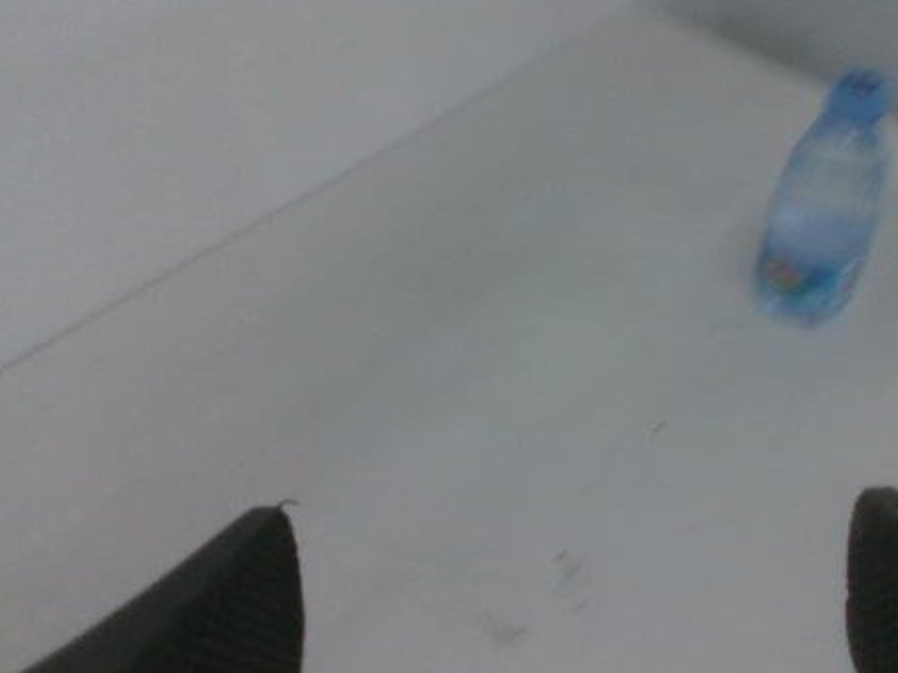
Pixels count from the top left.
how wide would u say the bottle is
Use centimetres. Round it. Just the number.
6
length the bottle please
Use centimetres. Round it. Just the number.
16
